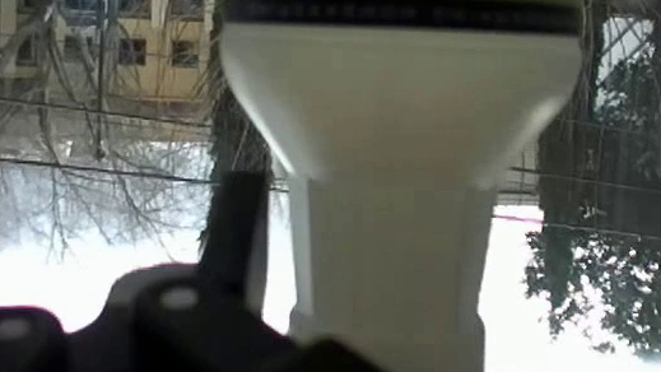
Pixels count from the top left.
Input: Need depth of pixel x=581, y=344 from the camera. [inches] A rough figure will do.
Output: 20 in.
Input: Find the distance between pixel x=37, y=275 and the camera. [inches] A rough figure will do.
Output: 19 in.
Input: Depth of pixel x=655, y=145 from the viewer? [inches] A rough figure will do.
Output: 20 in.
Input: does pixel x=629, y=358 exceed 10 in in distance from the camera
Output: Yes.
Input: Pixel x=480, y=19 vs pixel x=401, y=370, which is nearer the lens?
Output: Pixel x=480, y=19.
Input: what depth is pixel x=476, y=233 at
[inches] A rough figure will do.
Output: 7 in.
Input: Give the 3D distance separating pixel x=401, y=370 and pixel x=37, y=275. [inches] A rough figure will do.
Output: 14 in.
